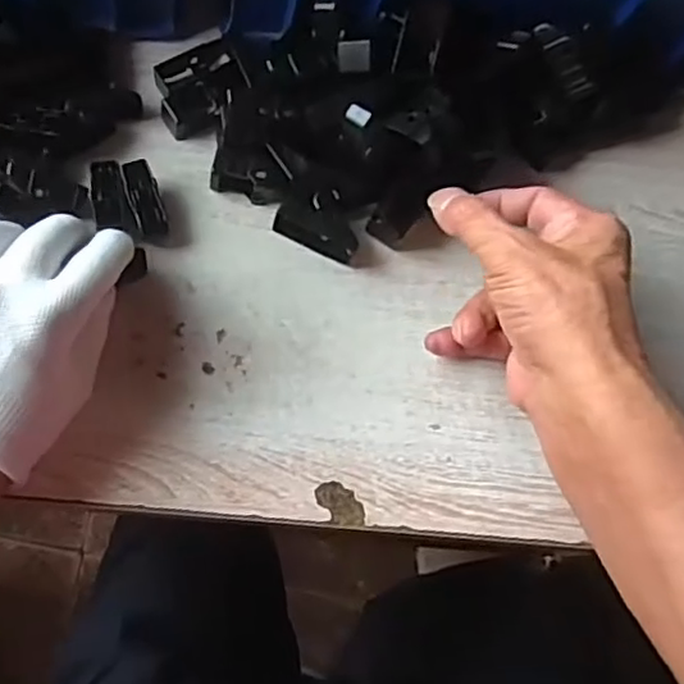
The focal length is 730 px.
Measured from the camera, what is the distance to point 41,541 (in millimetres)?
1026

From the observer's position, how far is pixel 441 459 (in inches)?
15.91

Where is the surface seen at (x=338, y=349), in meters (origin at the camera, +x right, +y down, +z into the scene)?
(-0.007, 0.003, 0.412)

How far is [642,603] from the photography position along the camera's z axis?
0.348 meters

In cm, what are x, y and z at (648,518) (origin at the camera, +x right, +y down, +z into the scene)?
(11.7, 7.0, 33.0)

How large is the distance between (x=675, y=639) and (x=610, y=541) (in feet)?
0.138

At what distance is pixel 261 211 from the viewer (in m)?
0.429

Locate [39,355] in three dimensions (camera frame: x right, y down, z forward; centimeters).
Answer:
(-13.7, 0.6, 30.6)

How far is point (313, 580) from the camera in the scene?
3.630 ft

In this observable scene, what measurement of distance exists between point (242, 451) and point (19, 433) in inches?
4.58

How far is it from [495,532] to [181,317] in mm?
197

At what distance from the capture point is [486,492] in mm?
405

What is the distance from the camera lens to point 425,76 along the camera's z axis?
0.413 m

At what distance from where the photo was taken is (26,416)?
0.312 m

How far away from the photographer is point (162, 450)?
1.208 ft

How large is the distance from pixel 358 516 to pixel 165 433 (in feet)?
0.351
